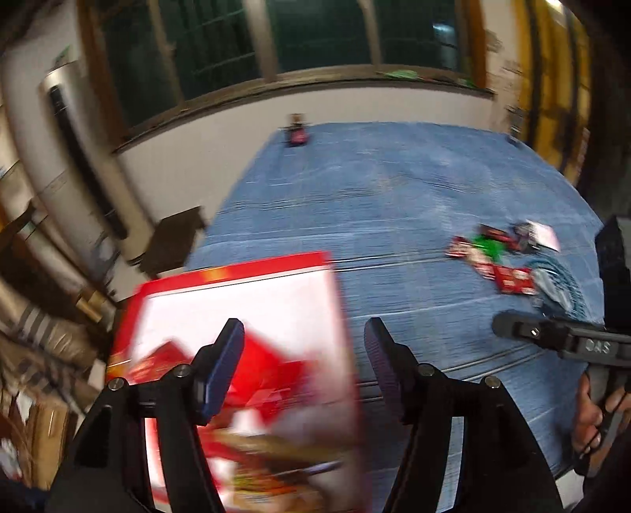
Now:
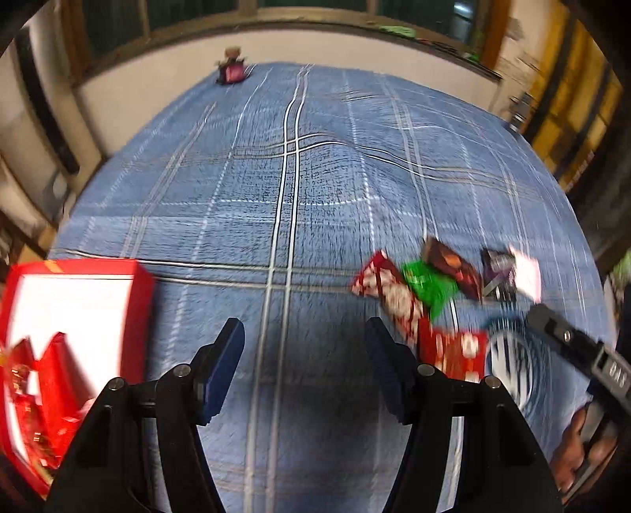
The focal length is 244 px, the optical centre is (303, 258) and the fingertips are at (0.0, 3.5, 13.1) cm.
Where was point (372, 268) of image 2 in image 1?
[456, 243]
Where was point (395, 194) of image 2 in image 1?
[453, 204]
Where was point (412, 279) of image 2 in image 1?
[478, 245]
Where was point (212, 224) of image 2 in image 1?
[353, 236]
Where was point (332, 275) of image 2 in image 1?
[435, 252]
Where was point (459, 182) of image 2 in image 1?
[488, 191]
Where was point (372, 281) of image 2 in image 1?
[458, 249]
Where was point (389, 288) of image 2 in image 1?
[469, 250]
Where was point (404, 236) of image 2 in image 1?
[466, 226]
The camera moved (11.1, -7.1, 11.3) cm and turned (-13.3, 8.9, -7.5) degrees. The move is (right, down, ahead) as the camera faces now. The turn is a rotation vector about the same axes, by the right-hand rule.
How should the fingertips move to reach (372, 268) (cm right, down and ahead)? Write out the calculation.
Same point in image 1: (456, 243)
Lens distortion: noticeable, but triangulation still works here
With the camera's turn undone = (456, 243) rotated by (13.3, -8.9, 7.5) degrees = (415, 205)
Shift in y = 205 - 268 = -63 px
Pixels from centre = 205 - 258 = -53 px
Depth = (focal length * move down - pixels from centre * move ahead) / shift = (244 * (-7.1) - (-53) * 11.3) / (-63) = (-1732.4 - (-598.9)) / (-63) = -1133.5 / (-63) = 18.0 cm
Right of the camera ~ 5.2 cm
Down from the camera ~ 0.8 cm
From the fingertips = (right, down, depth) - fingertips = (5.2, 0.8, 18.0) - (0.0, 3.5, 13.1) = (5.2, -2.7, 4.9) cm
Would the fingertips close on that exact spot? no
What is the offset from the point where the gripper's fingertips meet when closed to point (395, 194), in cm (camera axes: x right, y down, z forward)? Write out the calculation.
Same point in image 1: (453, 204)
Lens distortion: too large to triangulate
Depth by eye ~ 22.3 cm
Right of the camera ~ 9.1 cm
Down from the camera ~ -6.4 cm
From the fingertips = (right, down, depth) - fingertips = (9.1, -6.4, 22.3) - (0.0, 3.5, 13.1) = (9.1, -9.9, 9.2) cm
Would the fingertips close on that exact spot? no
